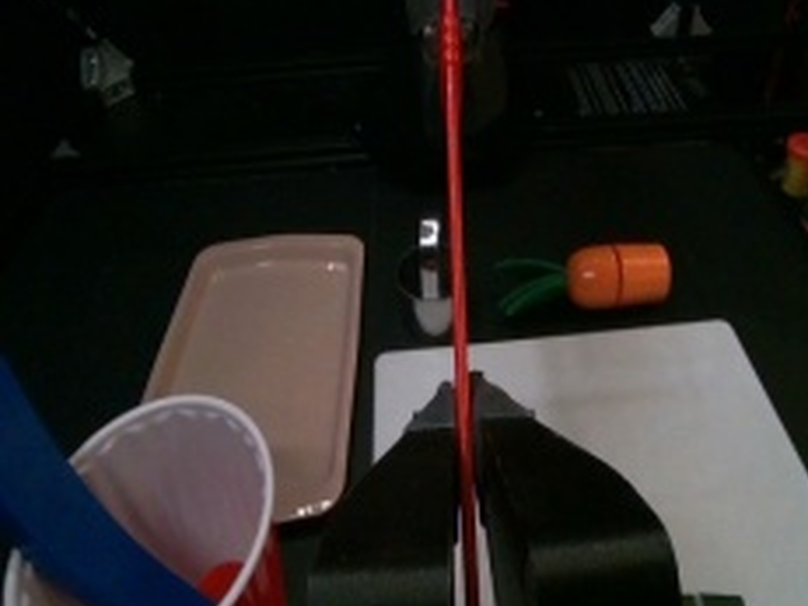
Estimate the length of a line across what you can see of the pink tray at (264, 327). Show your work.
Physical size ≈ 14.1 cm
Edges: (157, 366), (352, 381)
Size in pixels = √((352 - 157)² + (381 - 366)²) = 196 px
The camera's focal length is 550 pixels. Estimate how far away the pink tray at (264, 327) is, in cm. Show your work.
Distance = focal length · physical size / size in pixels = 550 · 14.1 / 196 = 39.6 cm
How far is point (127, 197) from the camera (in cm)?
52.4
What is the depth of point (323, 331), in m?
0.420
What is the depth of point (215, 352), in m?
0.409
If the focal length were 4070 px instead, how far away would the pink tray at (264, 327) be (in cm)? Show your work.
Distance = focal length · physical size / size in pixels = 4070 · 14.1 / 196 = 292.8 cm
